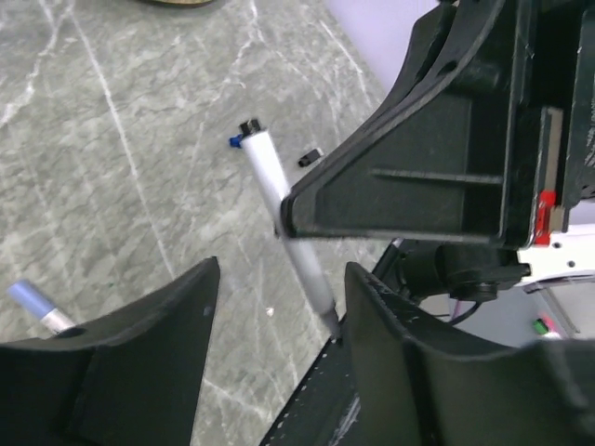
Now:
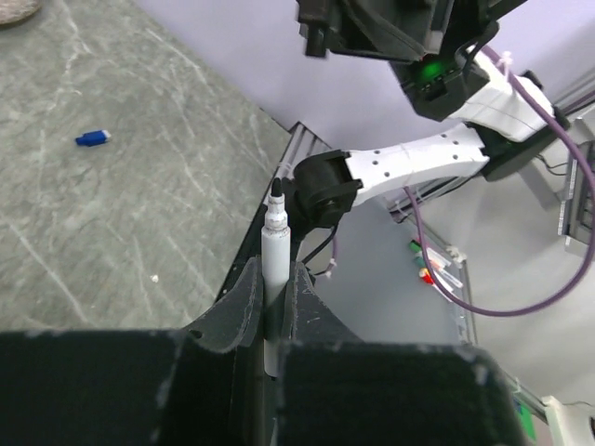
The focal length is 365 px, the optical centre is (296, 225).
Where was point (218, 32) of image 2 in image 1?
[393, 36]
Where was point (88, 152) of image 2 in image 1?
[238, 155]
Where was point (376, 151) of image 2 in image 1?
[560, 236]
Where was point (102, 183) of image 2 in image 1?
[244, 192]
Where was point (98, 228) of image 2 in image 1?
[229, 243]
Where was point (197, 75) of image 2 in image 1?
[358, 81]
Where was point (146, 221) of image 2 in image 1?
[275, 244]
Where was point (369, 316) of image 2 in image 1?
hidden
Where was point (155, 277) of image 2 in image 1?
[271, 310]
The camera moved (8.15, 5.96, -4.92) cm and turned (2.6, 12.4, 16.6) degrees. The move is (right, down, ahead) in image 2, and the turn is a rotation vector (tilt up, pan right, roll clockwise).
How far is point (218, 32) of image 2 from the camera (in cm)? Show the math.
Match in image 1: (393, 36)
Lens distortion: small
With the camera's turn undone = (393, 36) rotated by (-2.6, -12.4, -16.6) degrees = (259, 52)
Shift in x = 259 - 218 = 41 px
Pixels from centre = 259 - 296 = -37 px
Depth = (focal length * move right - pixels from centre * move ahead) / shift = (365 * 8.15 - (-37) * (-4.92)) / 41 = (2974.75 - 182.04) / 41 = 2792.71 / 41 = 68.1 cm
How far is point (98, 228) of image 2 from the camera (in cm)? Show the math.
Match in image 1: (229, 243)
Lens distortion: small
With the camera's turn undone = (229, 243) rotated by (-2.6, -12.4, -16.6) degrees = (154, 293)
Shift in y = 293 - 228 = 65 px
Pixels from centre = 293 - 225 = 68 px
Depth = (focal length * move down - pixels from centre * move ahead) / shift = (365 * 5.96 - 68 * (-4.92)) / 65 = (2175.4 - (-334.56)) / 65 = 2509.96 / 65 = 38.6 cm
